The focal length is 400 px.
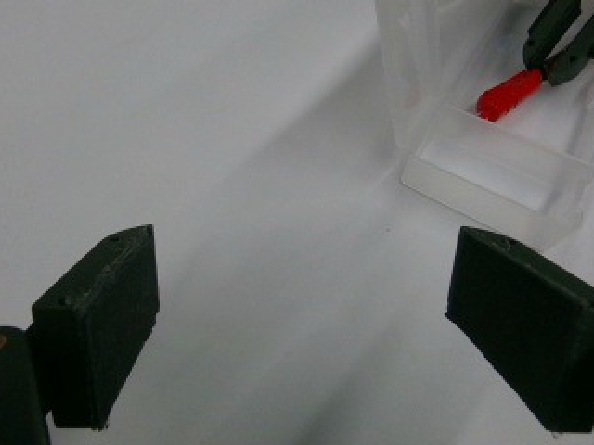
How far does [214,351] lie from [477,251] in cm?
10.0

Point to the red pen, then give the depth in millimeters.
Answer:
(509, 91), 224 millimeters

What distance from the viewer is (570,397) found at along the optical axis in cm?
7.3

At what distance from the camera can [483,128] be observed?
220mm

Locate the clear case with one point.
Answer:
(507, 171)

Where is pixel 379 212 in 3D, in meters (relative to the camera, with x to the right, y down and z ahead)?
(0.038, -0.005, 0.189)

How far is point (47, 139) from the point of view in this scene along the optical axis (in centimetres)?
20.0

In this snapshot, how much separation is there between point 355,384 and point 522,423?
5.8 centimetres

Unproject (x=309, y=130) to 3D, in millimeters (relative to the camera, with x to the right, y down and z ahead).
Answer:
(6, -49, 215)

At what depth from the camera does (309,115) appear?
0.221m

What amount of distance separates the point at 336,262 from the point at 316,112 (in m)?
0.093

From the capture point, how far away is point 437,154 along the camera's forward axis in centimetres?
21.2

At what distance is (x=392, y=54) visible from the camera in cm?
15.7

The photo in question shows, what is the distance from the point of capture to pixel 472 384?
14.9cm

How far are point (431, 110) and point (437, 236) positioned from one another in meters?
0.071

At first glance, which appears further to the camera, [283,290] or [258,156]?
[258,156]

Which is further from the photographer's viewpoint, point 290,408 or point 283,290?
point 283,290

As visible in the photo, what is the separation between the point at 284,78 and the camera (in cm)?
23.8

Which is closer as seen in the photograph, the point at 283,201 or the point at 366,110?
the point at 283,201
